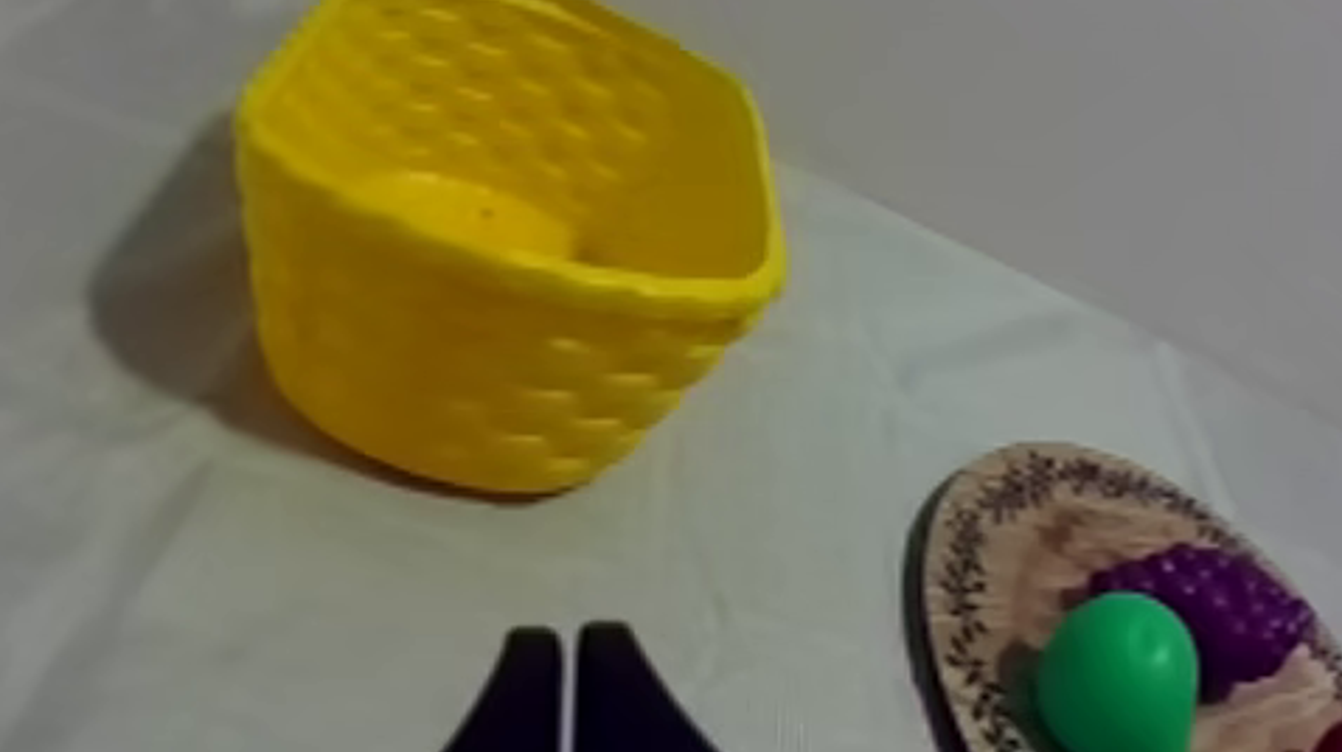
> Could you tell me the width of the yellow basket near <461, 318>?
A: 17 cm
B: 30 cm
A: 17 cm
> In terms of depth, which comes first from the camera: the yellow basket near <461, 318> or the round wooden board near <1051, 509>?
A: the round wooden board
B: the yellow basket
B: the yellow basket
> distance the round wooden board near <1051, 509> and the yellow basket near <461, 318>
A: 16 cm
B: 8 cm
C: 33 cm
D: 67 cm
C: 33 cm
